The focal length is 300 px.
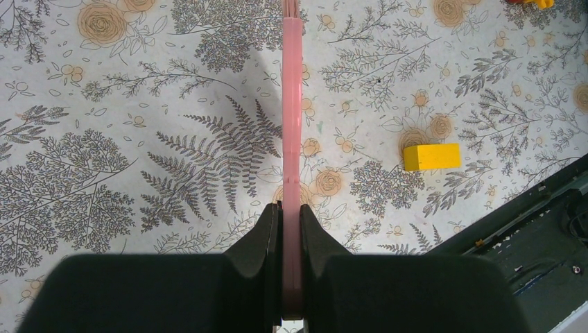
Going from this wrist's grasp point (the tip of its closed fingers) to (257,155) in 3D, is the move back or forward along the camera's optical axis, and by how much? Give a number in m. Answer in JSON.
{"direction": "forward", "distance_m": 0.138}

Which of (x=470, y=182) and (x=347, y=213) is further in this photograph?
(x=470, y=182)

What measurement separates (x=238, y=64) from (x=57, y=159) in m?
0.18

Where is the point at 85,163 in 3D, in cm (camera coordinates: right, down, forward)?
(-18.2, -0.6, 25.6)

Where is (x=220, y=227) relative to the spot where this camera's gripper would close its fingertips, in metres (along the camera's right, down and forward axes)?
(-0.068, 0.034, 0.127)

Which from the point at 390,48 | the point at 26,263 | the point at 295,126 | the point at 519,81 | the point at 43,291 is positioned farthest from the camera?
the point at 519,81

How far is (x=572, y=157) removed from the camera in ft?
1.22

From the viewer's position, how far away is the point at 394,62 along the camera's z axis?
326mm

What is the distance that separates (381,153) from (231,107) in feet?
0.53

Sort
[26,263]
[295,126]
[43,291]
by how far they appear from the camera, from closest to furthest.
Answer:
[43,291] → [295,126] → [26,263]

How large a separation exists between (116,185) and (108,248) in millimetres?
54

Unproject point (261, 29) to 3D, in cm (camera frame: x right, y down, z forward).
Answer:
(-3.4, -14.0, 29.7)

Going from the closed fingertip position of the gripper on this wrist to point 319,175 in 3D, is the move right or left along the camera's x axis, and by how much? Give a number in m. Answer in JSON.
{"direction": "right", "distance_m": 0.026}

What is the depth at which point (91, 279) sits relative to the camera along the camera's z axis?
33 millimetres

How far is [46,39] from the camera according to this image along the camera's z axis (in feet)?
0.84

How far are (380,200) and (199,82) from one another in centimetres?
21.5

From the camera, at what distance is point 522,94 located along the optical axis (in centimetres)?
36.1

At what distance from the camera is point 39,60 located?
0.25m

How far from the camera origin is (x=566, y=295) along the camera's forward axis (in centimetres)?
34.9

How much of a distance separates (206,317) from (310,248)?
0.06 m

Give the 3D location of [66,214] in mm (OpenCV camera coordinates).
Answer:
(-194, 37, 250)

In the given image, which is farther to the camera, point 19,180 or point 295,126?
point 19,180

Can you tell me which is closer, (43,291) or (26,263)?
(43,291)

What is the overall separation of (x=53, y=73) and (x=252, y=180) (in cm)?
19.5

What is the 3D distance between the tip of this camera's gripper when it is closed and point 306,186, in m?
0.15

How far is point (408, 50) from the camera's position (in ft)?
1.09

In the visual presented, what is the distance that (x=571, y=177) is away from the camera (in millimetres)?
382
